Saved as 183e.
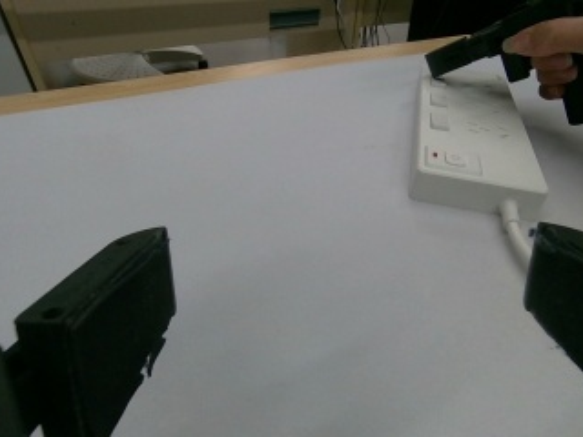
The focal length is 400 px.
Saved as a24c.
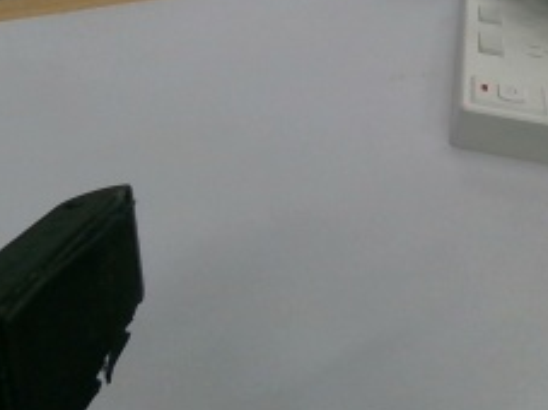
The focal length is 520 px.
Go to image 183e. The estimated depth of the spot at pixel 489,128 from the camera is 30.9 cm.
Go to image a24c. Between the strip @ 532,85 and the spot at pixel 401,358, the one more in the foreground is the spot at pixel 401,358.
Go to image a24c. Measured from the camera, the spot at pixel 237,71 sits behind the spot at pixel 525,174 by 7.0 cm.
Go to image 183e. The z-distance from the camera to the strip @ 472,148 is 28.3 cm.
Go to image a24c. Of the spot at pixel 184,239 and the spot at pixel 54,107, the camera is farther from the spot at pixel 54,107.
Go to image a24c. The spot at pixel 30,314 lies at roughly 6.6 cm from the camera.
